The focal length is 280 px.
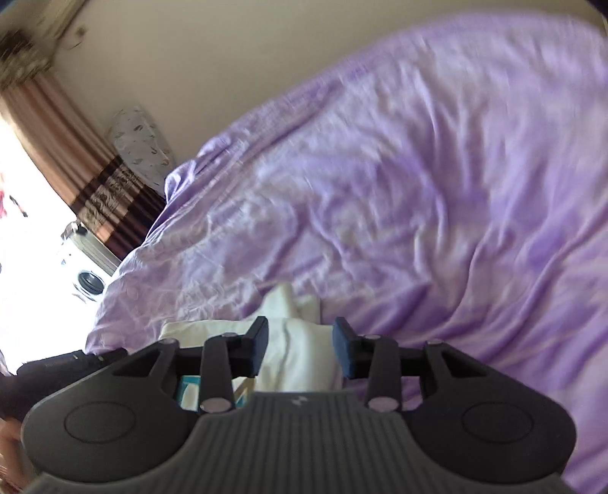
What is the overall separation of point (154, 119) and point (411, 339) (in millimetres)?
2129

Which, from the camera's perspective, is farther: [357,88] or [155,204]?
[155,204]

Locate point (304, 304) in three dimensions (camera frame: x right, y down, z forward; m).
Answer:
(0.003, 0.048, 0.272)

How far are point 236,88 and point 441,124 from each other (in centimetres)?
163.5

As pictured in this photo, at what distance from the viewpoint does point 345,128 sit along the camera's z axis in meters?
0.493

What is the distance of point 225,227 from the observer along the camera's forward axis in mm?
478

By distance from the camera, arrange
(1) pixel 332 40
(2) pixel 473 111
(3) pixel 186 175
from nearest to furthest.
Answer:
(2) pixel 473 111, (3) pixel 186 175, (1) pixel 332 40

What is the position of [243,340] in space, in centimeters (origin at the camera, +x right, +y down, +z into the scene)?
(-2.1, 3.0, 9.8)

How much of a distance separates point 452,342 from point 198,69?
6.407 feet

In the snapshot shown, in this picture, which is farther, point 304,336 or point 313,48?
point 313,48

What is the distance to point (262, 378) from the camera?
0.715 feet

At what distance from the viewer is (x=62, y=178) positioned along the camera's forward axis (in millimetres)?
1171

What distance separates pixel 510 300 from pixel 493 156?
0.187 meters

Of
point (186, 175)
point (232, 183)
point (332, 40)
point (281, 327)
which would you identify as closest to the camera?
point (281, 327)

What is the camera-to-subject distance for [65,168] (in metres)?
1.186

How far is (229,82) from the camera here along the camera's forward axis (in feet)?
5.033

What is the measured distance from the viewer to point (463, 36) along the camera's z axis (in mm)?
490

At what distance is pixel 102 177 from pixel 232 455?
1.950 m

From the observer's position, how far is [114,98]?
1.510m

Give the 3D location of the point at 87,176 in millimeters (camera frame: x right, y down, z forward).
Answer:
(-1297, -477, 1319)

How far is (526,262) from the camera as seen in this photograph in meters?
0.173

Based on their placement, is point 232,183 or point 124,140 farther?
point 124,140

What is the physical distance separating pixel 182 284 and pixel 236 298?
157mm
